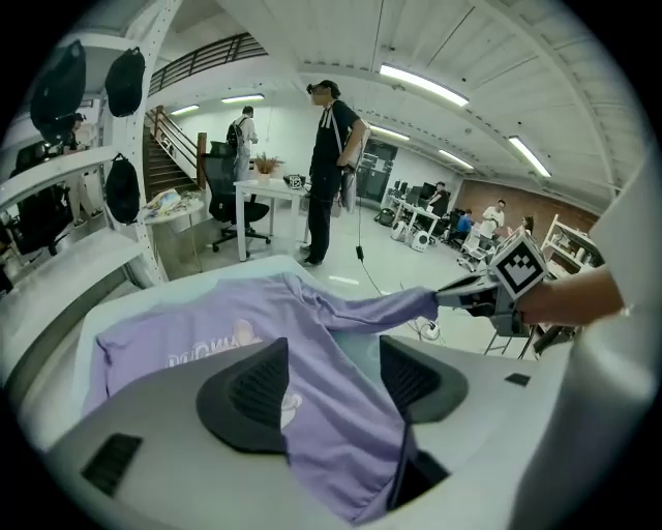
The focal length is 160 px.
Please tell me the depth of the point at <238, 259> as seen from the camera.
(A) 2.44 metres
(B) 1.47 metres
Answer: B
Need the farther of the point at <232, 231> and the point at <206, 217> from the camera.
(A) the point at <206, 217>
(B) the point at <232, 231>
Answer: B
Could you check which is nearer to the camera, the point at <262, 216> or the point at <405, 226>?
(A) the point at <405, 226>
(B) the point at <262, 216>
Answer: B
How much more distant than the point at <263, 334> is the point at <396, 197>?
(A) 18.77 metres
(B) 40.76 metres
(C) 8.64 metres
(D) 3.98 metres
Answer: D
